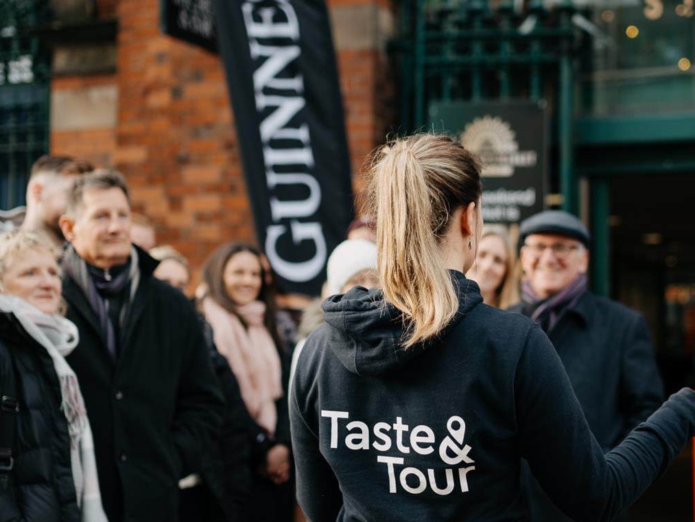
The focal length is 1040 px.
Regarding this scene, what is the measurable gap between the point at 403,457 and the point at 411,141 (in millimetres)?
608

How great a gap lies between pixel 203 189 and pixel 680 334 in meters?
18.9

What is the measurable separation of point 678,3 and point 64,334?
4545 mm

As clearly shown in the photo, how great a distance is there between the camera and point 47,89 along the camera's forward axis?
25.1 ft

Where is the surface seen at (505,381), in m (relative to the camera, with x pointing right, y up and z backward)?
(0.29, -0.22, -1.87)

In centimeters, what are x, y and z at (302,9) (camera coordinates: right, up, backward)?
(-25, 141, -589)

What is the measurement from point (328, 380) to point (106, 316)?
6.03 feet

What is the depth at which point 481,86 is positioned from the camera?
6645mm

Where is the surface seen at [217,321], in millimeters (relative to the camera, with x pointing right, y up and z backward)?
(-572, -271, -4720)

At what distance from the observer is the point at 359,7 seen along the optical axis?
6466 millimetres

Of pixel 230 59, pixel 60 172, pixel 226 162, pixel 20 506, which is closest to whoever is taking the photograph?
pixel 20 506

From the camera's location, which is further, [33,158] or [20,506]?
[33,158]

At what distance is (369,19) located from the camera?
6431 millimetres

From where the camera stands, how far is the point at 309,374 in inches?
83.8

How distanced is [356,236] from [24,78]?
410 centimetres

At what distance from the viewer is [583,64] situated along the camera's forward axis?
6503 millimetres

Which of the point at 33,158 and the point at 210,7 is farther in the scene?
the point at 33,158

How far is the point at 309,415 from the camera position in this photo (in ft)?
7.05

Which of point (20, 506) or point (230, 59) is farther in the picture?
point (230, 59)

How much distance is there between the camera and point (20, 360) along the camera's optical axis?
3.24 metres

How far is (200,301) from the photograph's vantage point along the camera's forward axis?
4.99 m

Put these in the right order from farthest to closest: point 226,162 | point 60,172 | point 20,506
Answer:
point 226,162 > point 60,172 > point 20,506

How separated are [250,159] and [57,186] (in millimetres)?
1702
